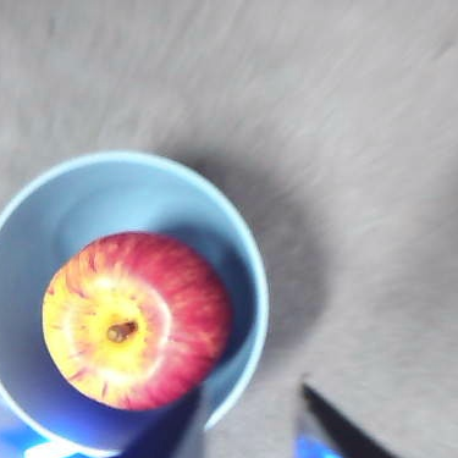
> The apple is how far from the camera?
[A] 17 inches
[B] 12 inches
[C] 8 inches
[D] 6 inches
[C]
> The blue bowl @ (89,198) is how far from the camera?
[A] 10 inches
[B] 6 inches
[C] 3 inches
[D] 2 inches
[A]
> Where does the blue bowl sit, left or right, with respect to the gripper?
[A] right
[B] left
[B]
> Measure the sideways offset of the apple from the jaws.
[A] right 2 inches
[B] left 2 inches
[B]
